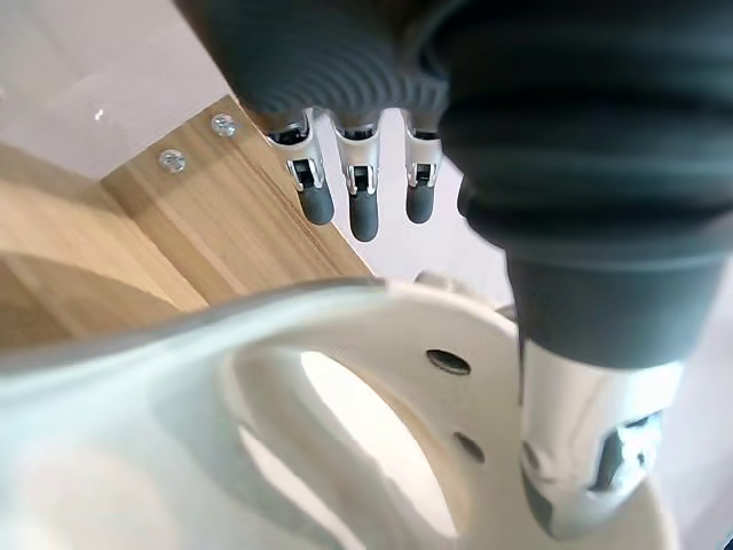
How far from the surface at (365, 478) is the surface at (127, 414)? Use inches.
I get 2.6 inches.
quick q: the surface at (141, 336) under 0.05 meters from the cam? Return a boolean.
False
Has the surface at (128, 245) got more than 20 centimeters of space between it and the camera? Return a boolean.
False
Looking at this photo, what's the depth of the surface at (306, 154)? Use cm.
11.5 centimeters.
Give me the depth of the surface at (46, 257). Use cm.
It's about 8.5 centimeters away.
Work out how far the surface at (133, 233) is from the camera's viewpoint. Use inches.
Roughly 4.9 inches.
